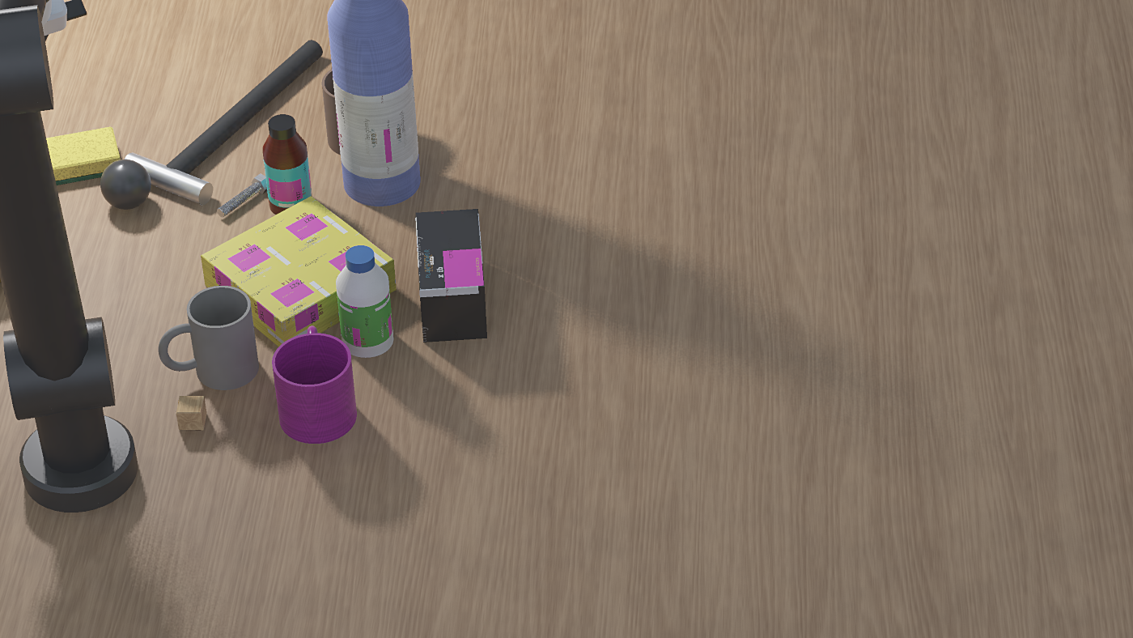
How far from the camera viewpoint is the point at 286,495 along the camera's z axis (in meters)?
2.595

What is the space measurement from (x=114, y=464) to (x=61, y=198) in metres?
0.482

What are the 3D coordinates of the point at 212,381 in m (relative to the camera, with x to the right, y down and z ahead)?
(-0.370, 0.065, 2.707)

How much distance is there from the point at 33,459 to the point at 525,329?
1.765 ft

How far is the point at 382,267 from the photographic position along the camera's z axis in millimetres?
2789

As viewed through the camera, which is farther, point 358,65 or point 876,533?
point 358,65

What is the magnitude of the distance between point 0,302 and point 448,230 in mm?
498

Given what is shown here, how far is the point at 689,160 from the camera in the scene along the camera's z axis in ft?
9.789

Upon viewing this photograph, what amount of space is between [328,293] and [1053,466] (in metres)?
0.777

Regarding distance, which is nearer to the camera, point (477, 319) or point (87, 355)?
point (87, 355)

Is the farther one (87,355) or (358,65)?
(358,65)

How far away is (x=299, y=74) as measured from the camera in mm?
3106

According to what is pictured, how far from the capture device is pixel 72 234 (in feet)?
9.534

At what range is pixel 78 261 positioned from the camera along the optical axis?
9.417 feet

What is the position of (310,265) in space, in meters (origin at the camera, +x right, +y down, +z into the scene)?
(-0.276, -0.058, 2.790)

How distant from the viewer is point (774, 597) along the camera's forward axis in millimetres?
2481

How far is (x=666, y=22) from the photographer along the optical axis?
3.188m
